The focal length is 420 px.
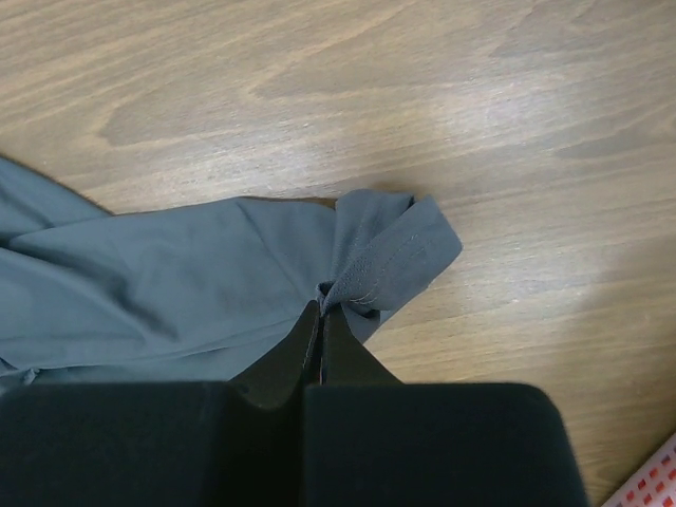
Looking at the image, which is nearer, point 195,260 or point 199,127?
point 199,127

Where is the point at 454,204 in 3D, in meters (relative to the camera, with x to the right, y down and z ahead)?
(0.066, -0.030, 0.240)

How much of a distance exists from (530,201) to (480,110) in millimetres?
58

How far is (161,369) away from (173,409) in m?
0.297

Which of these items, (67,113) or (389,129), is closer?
(389,129)

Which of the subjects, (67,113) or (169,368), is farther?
(169,368)

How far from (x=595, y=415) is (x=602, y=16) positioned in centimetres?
23.0

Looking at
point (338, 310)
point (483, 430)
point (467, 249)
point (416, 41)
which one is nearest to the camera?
point (483, 430)

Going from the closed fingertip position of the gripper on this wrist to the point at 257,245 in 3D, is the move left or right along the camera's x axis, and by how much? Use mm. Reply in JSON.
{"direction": "left", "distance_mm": 47}

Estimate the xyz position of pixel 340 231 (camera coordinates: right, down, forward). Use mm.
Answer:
(0, -13, 232)

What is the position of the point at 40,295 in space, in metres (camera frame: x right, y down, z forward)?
(-0.215, 0.028, 0.293)

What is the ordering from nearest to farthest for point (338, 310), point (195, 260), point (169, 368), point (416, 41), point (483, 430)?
point (483, 430) < point (338, 310) < point (416, 41) < point (195, 260) < point (169, 368)

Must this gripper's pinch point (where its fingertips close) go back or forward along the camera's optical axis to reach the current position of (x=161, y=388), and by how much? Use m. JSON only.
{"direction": "back", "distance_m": 0.115}

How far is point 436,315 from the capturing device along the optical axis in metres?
0.259

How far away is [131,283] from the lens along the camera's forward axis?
0.283 metres

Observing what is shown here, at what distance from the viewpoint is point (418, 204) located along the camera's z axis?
0.194 meters

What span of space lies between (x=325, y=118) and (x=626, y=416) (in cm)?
26.1

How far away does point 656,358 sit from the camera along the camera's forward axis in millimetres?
245

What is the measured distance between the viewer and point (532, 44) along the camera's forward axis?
0.213m

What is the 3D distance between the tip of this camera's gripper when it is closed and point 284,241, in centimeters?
11.4

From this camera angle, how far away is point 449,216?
24.2 centimetres

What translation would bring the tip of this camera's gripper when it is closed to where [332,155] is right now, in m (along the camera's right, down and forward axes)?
(0.001, -0.078, 0.095)

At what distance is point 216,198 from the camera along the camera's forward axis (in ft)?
0.859

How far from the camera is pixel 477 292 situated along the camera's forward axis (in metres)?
0.251

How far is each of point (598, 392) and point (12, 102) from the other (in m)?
0.418

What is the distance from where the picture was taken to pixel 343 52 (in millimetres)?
228
